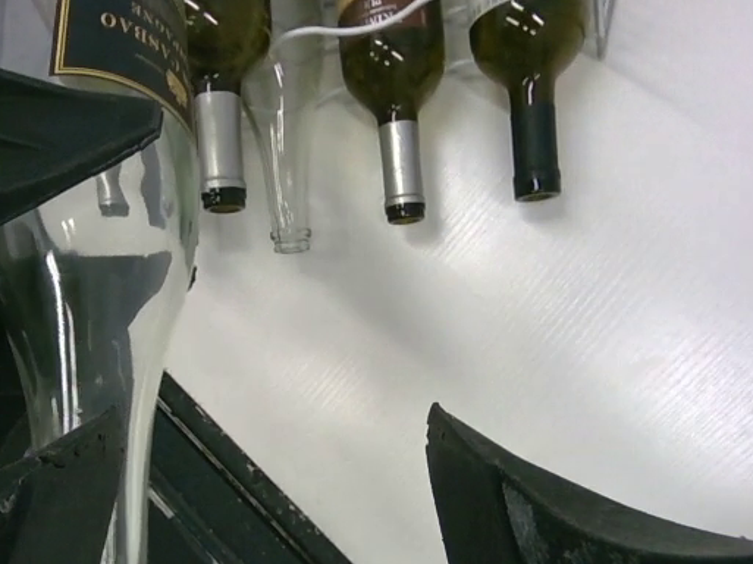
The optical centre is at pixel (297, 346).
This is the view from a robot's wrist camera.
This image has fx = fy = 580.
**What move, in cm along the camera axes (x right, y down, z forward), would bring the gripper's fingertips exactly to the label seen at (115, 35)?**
-6.0, -13.2, 5.7

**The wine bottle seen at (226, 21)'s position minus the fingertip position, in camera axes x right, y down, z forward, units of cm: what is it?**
-3.5, -20.9, 18.4

